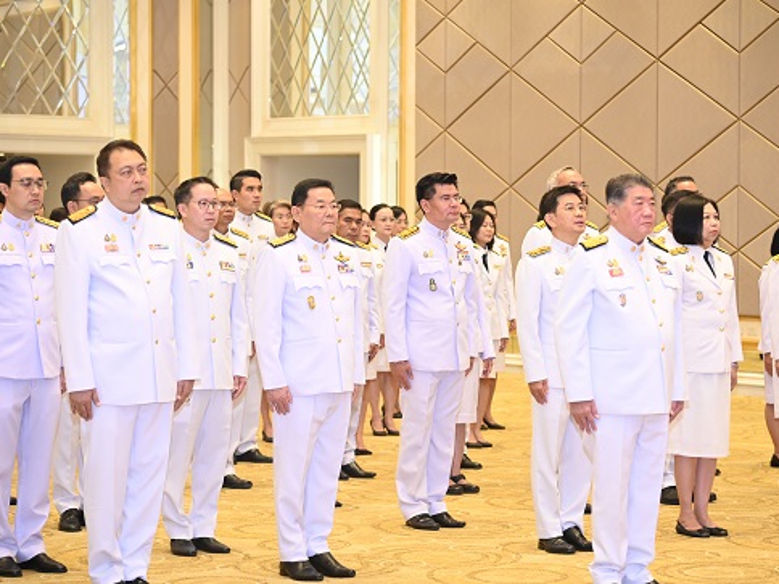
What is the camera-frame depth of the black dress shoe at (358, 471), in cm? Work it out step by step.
Edge pixels: (341, 472), (375, 473)
Real span across the line of sight: about 20.6 cm
Apparent span = sqrt((375 - 341)^2 + (473 - 472)^2) = 34 px
Focal length: about 2240 px
Depth = focal length * real span / apparent span = 2240 * 20.6 / 34 = 1357.2 cm
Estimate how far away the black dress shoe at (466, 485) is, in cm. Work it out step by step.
Edge pixels: (449, 487), (479, 487)
Real span across the line of sight: about 17.2 cm
Apparent span = 479 - 449 = 30 px
Depth = focal length * real span / apparent span = 2240 * 17.2 / 30 = 1284.3 cm
